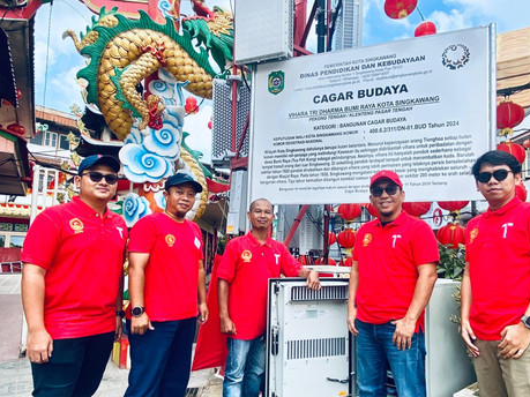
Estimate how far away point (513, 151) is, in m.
5.340
